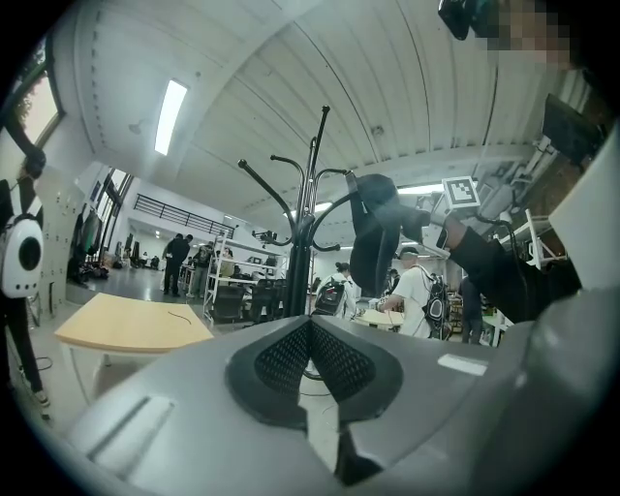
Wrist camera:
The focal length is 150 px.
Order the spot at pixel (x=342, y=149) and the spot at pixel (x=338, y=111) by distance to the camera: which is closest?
the spot at pixel (x=338, y=111)
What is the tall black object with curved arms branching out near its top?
A coat rack
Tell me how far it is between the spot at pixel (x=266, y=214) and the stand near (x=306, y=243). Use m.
3.40 m
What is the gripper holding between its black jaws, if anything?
Nothing
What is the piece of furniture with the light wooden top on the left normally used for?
It is a table, used for putting things on or working at.
